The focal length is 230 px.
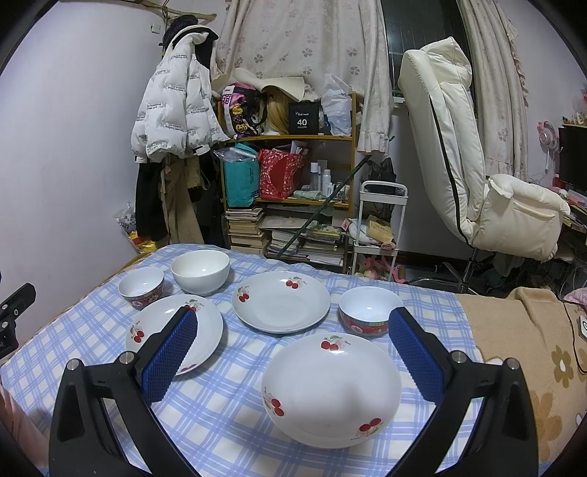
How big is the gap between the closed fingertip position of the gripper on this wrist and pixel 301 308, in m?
0.311

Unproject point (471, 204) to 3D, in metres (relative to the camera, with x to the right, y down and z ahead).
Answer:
(0.577, -0.126, 0.556)

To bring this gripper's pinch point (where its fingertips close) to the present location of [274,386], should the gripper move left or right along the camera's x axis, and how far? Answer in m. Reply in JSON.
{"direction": "left", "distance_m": 0.026}

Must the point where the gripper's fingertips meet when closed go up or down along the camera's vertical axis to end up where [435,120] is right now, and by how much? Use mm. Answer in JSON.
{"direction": "up", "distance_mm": 419}

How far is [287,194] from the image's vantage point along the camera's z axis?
1118 mm

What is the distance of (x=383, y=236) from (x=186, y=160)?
107.4 cm

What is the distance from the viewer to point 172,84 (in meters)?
0.731

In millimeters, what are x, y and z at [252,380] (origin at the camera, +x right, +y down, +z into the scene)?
(-58, 196, 277)

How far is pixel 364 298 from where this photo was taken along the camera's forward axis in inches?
15.87

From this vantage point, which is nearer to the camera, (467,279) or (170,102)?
(170,102)

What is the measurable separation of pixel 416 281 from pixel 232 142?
1.193 m

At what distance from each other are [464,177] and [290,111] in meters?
0.806

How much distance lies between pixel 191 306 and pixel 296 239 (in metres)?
0.860

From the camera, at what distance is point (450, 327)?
0.336m

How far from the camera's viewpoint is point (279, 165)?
1047 mm

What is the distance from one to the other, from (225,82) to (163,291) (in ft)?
4.003

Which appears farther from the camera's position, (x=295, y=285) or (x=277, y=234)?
(x=277, y=234)

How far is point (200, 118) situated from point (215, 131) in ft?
0.349

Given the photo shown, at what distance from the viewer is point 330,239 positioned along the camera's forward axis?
1.158 meters

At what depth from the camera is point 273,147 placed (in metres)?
1.061

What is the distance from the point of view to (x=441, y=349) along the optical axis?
6.4cm

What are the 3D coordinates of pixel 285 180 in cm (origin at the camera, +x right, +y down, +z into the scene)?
(-3.7, -30.6, 107.8)

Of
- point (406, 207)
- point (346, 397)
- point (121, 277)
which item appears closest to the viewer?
point (346, 397)

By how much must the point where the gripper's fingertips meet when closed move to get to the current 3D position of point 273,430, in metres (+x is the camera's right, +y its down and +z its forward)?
(-0.026, 0.196, 0.080)

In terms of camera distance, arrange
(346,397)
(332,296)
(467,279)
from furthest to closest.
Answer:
(467,279), (332,296), (346,397)

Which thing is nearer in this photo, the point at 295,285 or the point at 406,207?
the point at 295,285

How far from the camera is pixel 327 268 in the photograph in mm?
1236
